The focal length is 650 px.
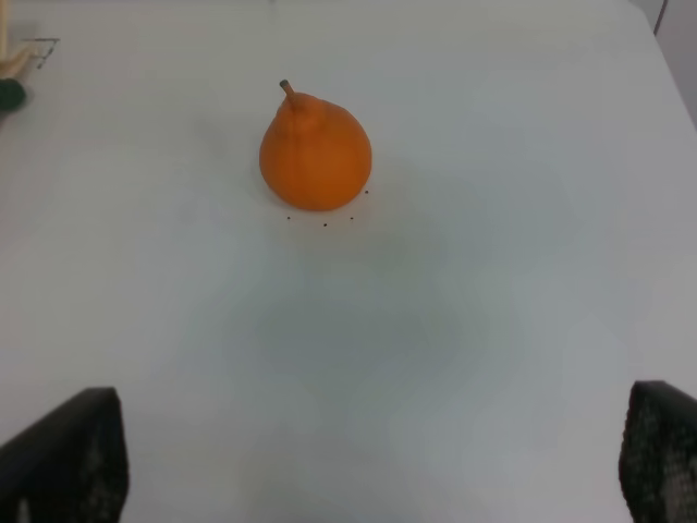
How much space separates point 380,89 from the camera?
600 millimetres

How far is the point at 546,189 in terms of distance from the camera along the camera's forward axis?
0.509m

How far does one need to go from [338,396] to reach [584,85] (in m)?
0.374

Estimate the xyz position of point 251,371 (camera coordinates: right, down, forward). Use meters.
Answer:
(-0.060, 0.067, 0.416)

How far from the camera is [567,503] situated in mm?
356

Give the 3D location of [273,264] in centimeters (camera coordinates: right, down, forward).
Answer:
(-5.2, -0.1, 47.2)

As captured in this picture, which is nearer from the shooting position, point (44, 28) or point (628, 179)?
point (628, 179)

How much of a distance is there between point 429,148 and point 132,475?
334 millimetres

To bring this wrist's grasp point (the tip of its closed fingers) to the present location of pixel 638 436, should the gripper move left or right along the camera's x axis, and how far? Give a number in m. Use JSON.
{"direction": "right", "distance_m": 0.046}

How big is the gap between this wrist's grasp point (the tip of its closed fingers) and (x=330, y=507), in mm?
261

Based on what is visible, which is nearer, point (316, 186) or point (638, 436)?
point (638, 436)

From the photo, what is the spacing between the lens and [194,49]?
65.5 centimetres

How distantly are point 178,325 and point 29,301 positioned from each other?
0.357ft

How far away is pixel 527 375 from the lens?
1.332 feet

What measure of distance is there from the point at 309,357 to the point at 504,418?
0.410 feet

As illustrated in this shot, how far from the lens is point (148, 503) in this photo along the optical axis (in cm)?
36.5

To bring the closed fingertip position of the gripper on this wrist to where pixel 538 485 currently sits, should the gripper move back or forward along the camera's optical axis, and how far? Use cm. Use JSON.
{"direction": "forward", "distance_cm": 24.4}

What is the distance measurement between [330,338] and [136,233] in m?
0.178

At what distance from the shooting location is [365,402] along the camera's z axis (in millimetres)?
399

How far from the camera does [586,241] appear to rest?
0.473m

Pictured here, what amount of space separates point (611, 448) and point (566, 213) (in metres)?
0.185

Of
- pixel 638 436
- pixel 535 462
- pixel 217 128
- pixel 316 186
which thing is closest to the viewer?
pixel 638 436

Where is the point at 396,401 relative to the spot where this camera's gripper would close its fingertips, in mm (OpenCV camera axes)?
(26, 52, 278)

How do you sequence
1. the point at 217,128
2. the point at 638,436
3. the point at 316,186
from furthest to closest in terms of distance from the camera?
the point at 217,128 > the point at 316,186 > the point at 638,436

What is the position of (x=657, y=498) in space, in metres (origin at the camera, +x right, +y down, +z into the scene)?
(0.051, 0.038, 0.108)

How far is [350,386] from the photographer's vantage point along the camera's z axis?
40.6 centimetres

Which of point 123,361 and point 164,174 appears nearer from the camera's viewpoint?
point 123,361
